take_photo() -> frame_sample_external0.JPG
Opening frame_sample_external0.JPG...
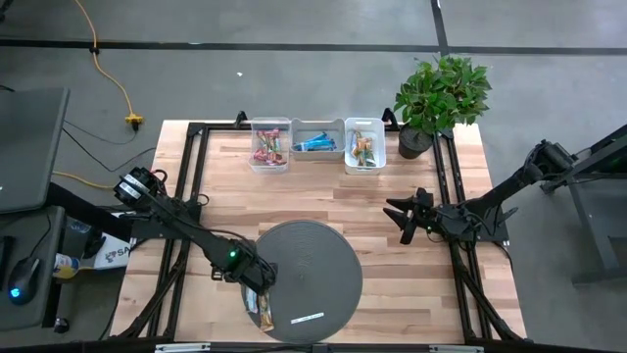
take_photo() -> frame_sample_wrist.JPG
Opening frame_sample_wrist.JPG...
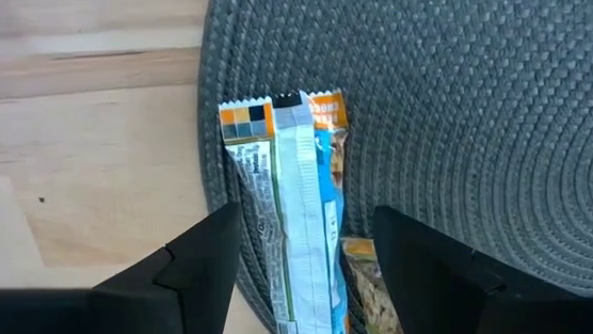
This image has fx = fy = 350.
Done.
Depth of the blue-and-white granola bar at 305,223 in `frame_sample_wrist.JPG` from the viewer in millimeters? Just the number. 122
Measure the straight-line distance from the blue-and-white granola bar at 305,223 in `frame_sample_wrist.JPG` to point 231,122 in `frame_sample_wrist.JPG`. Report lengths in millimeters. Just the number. 43
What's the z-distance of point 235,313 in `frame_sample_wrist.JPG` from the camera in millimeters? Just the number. 168
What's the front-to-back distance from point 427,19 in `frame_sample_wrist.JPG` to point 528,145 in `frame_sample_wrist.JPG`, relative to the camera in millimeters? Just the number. 26
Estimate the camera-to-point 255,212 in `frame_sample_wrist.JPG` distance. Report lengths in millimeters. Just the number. 134
